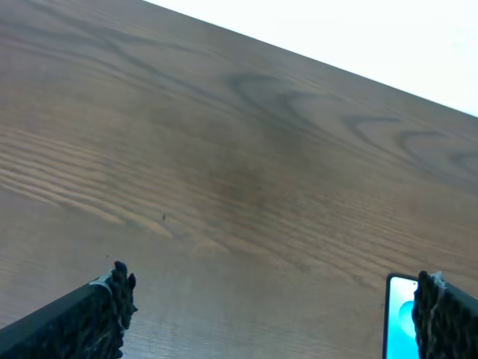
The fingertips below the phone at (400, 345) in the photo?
no
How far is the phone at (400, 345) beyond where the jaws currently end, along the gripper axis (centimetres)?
approx. 20.6 centimetres
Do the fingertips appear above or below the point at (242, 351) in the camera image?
above
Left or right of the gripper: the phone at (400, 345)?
right
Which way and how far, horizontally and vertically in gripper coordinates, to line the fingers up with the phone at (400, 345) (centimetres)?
16.0 centimetres right, 29.9 centimetres down
